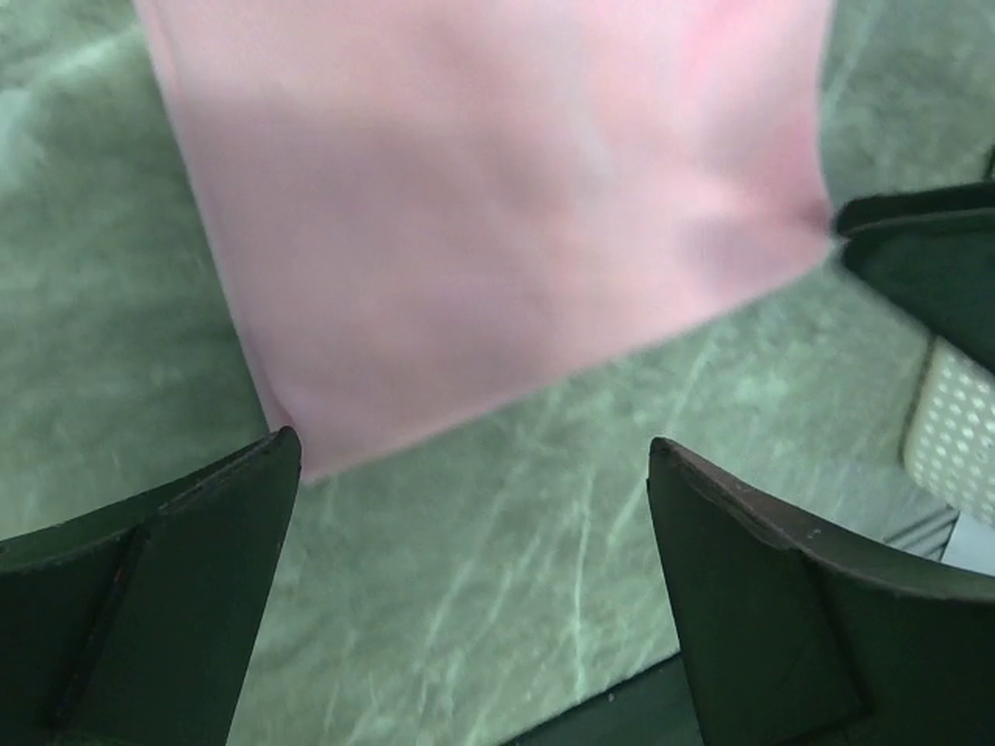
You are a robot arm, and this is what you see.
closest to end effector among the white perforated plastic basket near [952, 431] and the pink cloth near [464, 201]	The pink cloth
